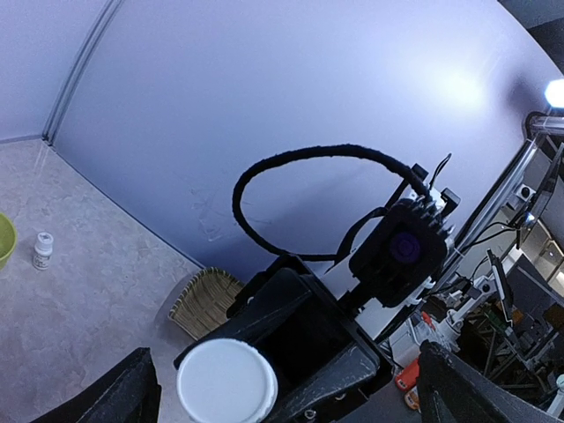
Q: What's the approach-axis offset to the small white bottle from the fingertips in centimeters?
A: 22.8
Q: In this image, how far are the gripper's fingertips from the white cap at column 226, row 382 in centimeters?
A: 2.3
Q: Is the gripper more to the left than the small white bottle is? Write 1 for yes and 0 for no.
A: 0
